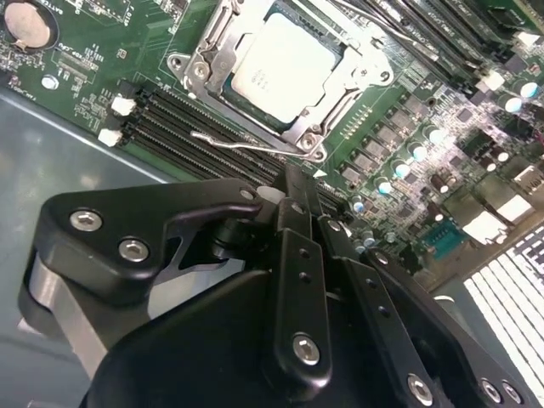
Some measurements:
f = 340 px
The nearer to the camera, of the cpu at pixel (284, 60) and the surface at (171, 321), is the surface at (171, 321).
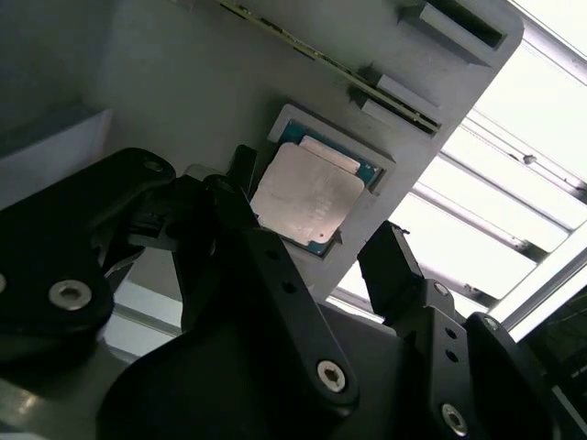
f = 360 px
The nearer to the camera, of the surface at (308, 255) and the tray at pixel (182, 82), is the tray at pixel (182, 82).
